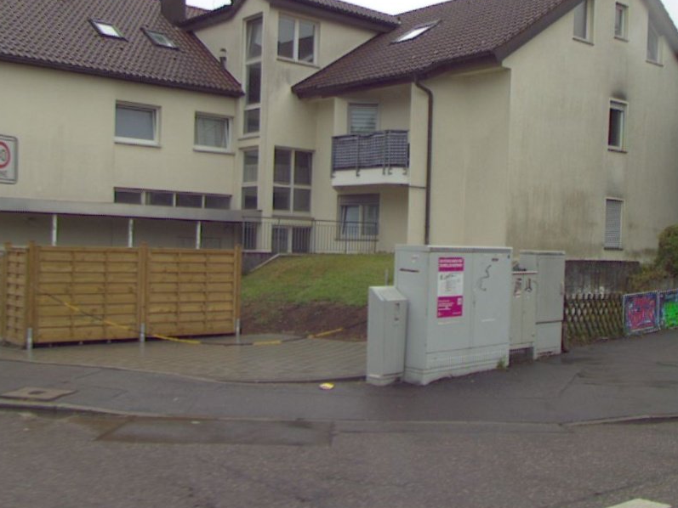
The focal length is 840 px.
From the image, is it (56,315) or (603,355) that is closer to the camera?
(603,355)

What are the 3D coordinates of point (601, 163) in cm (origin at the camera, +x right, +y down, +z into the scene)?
(732, -243, 2376)

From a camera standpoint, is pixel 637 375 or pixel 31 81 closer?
pixel 637 375

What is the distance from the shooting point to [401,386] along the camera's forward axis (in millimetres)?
9689

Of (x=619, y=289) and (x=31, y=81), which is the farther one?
(x=31, y=81)

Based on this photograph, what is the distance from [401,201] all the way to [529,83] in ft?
15.8

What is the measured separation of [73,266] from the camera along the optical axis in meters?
13.1

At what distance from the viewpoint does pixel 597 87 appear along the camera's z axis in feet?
77.1

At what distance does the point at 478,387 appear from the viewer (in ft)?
32.0

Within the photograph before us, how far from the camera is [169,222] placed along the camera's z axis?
2558 cm

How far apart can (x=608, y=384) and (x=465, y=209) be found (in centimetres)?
1273

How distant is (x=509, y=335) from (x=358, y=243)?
1449 cm

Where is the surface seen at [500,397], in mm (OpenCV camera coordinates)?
(1778, 1518, 9338)

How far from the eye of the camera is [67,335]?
42.7 feet

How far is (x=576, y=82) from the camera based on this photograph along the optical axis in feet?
74.9

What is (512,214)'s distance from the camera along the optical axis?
69.9 feet

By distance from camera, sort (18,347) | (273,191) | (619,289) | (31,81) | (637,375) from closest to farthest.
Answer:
(637,375), (18,347), (619,289), (31,81), (273,191)

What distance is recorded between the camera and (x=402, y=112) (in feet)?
78.9

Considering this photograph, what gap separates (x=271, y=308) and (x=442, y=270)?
7.88m

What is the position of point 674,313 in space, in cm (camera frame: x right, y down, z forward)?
(629, 109, 1604)

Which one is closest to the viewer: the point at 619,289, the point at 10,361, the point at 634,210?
the point at 10,361

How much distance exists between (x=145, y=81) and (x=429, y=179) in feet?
29.9

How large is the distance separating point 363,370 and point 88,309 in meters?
5.35
